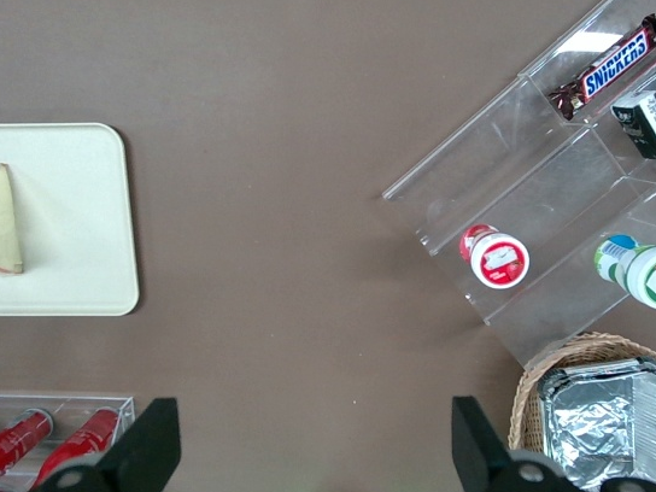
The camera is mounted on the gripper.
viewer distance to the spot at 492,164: 0.579 metres.
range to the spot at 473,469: 0.116 metres.
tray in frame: Yes.
